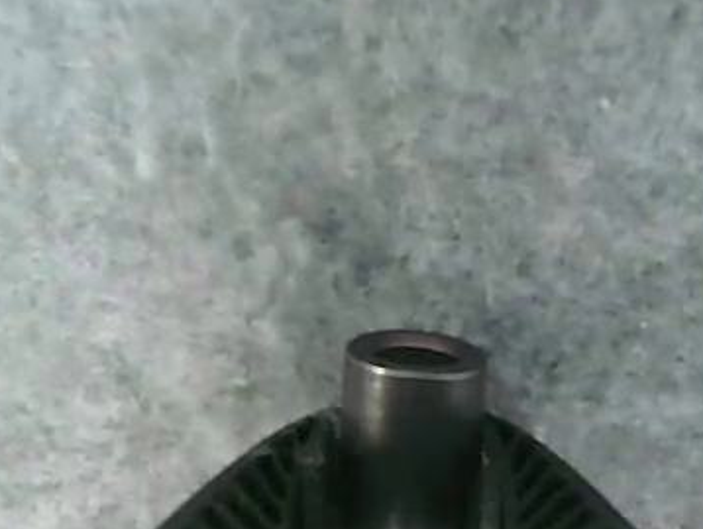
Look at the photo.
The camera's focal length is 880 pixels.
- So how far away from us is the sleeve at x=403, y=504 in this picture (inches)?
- Approx. 4 in.
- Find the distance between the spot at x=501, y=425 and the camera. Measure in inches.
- Approx. 5 in.
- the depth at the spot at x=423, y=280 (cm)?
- Approx. 12 cm.
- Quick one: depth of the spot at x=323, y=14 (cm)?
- Approx. 12 cm.
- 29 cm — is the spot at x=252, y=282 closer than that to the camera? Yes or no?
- Yes.
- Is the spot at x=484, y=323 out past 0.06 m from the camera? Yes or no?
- Yes.
